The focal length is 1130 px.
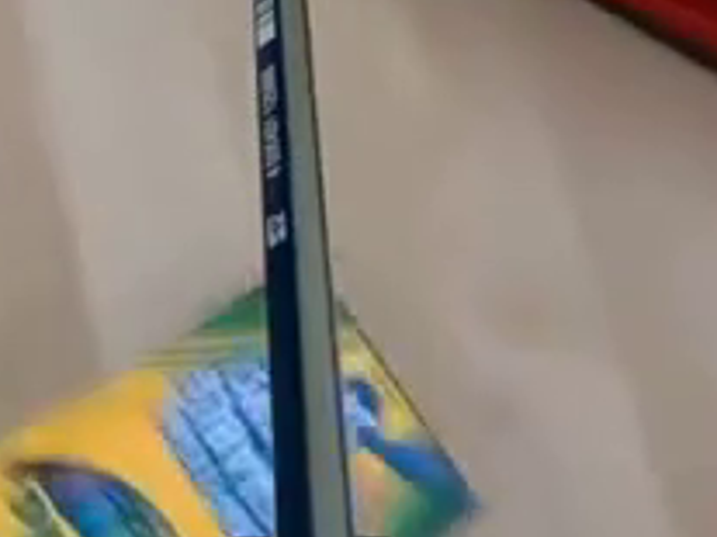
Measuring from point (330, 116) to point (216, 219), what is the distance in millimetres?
46

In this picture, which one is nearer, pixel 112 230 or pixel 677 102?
pixel 112 230

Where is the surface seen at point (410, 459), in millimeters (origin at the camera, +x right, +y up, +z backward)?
(11, -44, -256)

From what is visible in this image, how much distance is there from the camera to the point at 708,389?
0.326m

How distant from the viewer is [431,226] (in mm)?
311

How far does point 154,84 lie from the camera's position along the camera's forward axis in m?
0.295

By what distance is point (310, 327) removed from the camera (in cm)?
10.7

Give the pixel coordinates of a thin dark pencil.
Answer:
[278, 216]

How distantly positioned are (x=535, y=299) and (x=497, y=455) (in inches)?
1.82

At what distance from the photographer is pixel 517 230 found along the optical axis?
0.321 meters

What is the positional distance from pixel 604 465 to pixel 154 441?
0.130m

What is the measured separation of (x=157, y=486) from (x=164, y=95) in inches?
4.37

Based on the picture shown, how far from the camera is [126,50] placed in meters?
0.296

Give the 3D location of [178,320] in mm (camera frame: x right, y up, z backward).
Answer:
(-45, -13, -275)

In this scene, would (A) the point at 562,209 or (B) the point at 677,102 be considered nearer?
(A) the point at 562,209

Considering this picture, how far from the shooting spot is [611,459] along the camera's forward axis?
1.009ft

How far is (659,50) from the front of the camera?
14.24 inches
